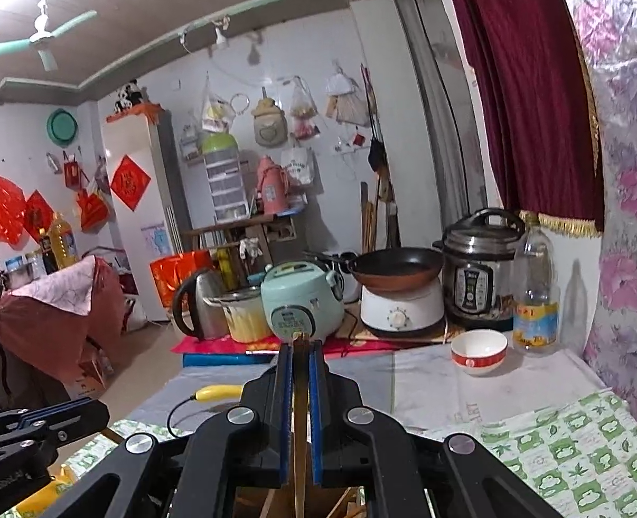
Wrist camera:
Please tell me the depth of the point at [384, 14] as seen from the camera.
roughly 1757 mm
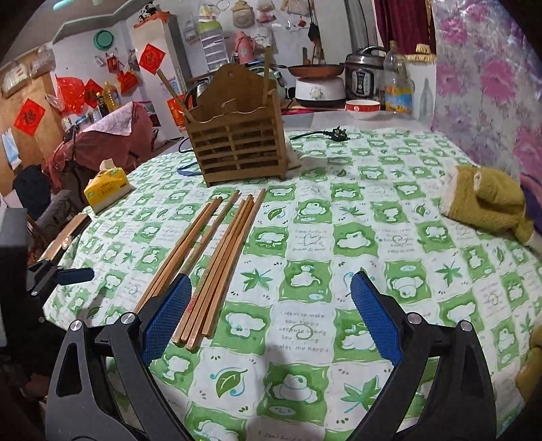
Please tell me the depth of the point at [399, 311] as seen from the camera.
roughly 70 mm
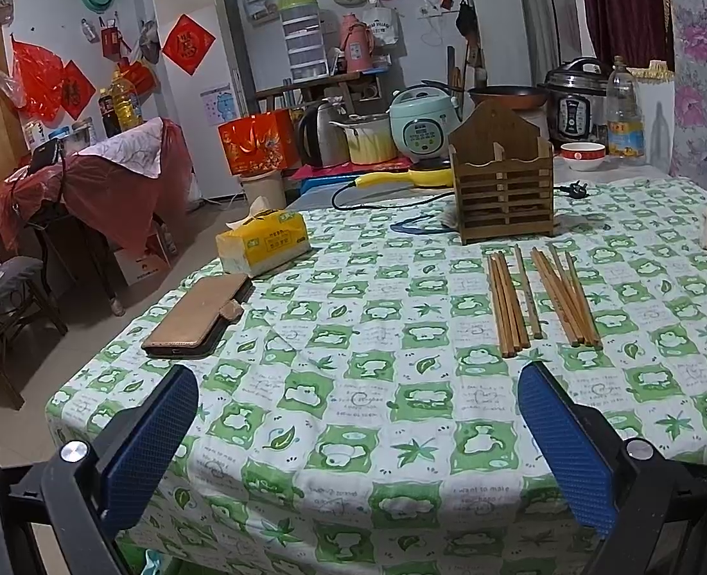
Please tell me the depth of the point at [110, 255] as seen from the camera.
roughly 1858 mm
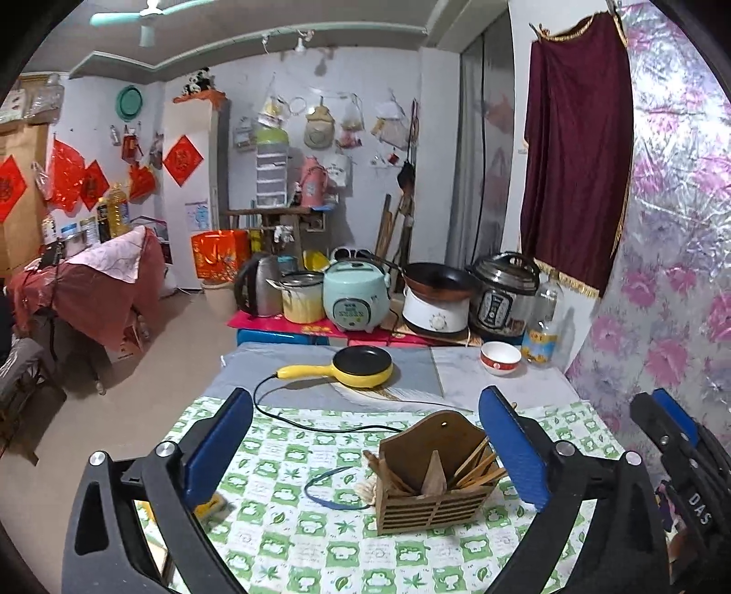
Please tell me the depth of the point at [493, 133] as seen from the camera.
roughly 1830 mm
